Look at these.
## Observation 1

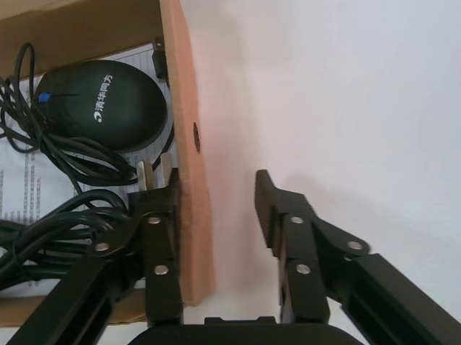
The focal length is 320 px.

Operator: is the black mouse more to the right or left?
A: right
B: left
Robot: B
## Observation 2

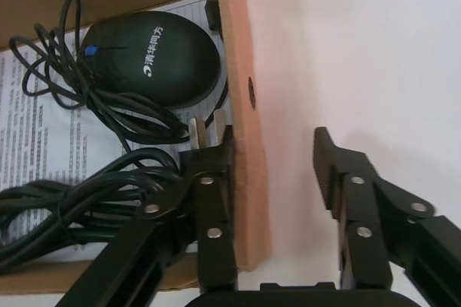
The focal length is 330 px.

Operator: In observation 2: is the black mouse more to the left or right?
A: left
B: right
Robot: A
